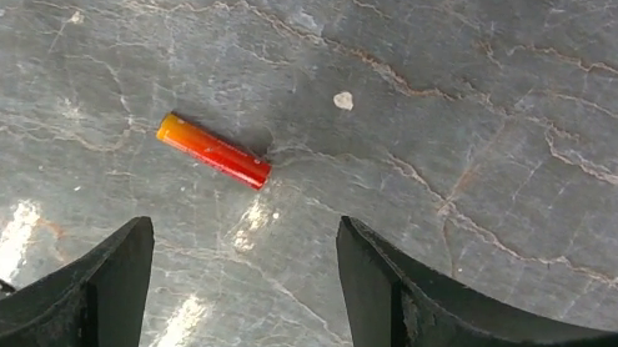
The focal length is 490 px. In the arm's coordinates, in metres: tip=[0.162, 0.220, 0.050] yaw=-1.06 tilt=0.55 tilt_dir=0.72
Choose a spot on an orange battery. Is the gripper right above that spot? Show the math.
Orange battery: pixel (184, 136)
Where the gripper would land: (253, 191)
Offset right in the image ≈ -0.024 m
Offset up in the image ≈ 0.020 m
Image right, in the arm's axes = (cos(yaw), sin(yaw)) = (cos(-1.06), sin(-1.06)) = (0.489, -0.872)
Image up, in the arm's axes = (-sin(yaw), cos(yaw)) = (0.872, 0.489)
Move = offset right × image right + offset up × image up = -0.024 × (0.489, -0.872) + 0.020 × (0.872, 0.489) = (0.006, 0.031) m
Target = tip + move = (0.162, 0.220) + (0.006, 0.031) = (0.168, 0.251) m
Distance to move = √(0.006² + 0.031²) = 0.032 m
Lined up (within 0.02 m)? 0.032 ≥ 0.02, so no
